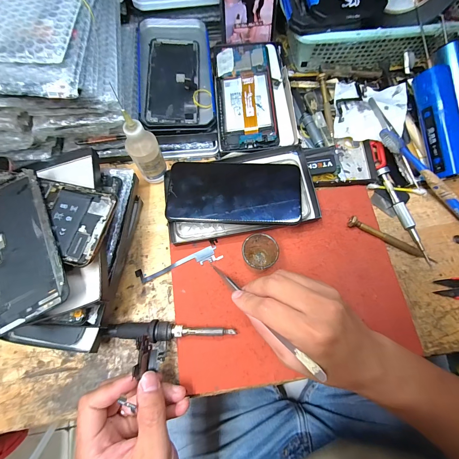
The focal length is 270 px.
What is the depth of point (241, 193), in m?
0.304
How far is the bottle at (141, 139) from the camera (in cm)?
29.4
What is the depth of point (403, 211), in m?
0.324
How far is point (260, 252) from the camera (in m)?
0.272
